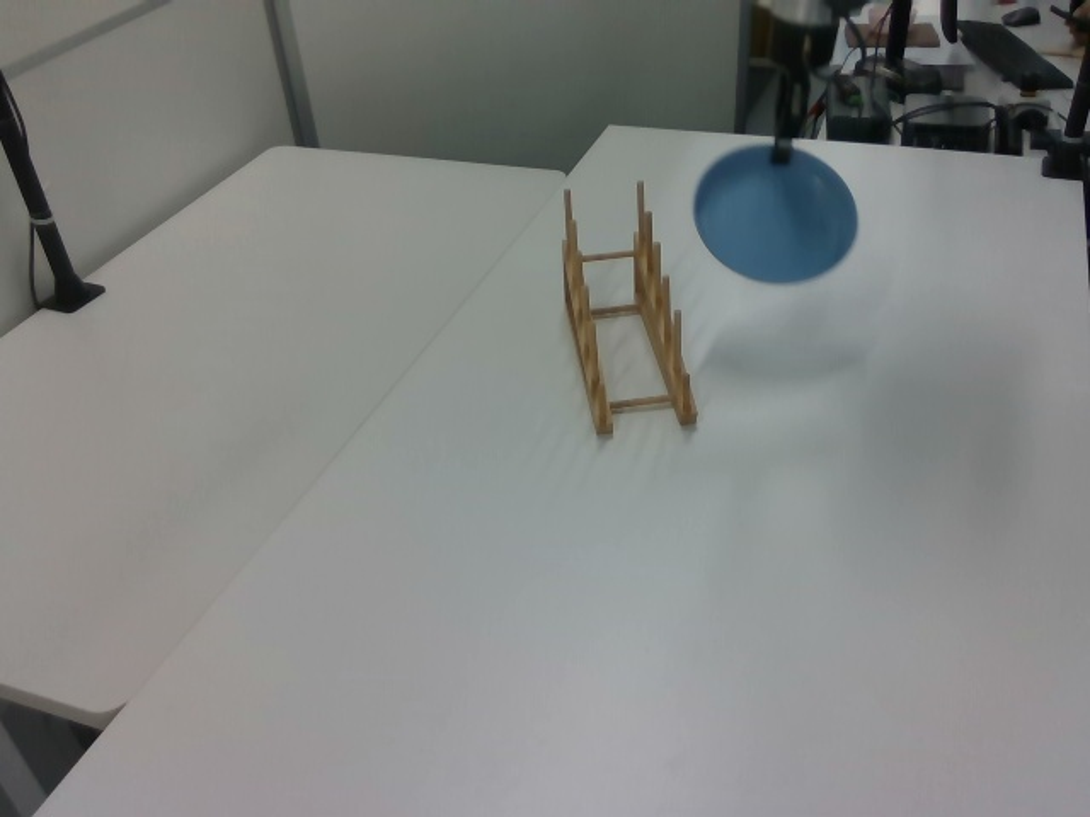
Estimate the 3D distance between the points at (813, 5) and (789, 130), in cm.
15.1
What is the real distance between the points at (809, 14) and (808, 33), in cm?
4.8
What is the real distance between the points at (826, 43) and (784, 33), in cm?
4.9
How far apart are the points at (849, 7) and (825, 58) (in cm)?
15.7
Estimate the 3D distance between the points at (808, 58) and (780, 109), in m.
0.076
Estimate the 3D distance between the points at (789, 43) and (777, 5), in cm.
4.2
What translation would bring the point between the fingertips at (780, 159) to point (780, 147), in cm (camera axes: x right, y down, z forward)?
-0.6, -0.8, -2.6
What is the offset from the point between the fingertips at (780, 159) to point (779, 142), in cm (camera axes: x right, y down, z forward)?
-0.7, -1.5, -2.3
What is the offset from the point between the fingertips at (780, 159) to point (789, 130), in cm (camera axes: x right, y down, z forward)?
-0.3, -2.0, -5.8
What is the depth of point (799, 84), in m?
1.188
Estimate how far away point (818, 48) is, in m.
1.160
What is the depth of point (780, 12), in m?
1.146
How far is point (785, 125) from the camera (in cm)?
120.8
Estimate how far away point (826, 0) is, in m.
1.028
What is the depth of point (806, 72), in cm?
117.7
